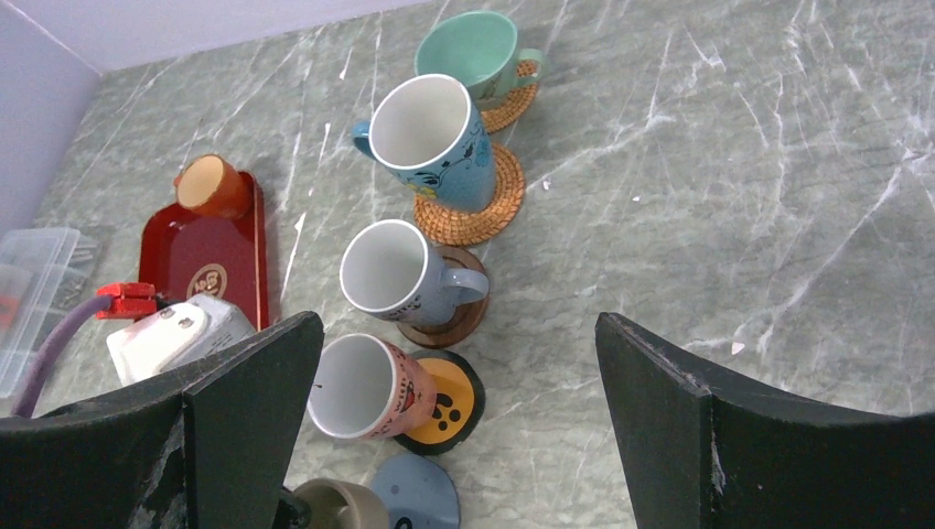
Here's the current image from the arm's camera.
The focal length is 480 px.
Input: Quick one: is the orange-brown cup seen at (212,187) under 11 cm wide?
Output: Yes
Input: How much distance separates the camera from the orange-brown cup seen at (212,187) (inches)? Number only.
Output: 19.0
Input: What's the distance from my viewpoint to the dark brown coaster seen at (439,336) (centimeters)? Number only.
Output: 39.4
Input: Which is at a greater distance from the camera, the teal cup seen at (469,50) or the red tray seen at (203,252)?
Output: red tray
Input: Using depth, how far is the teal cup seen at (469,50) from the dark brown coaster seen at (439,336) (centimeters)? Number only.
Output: 26.4
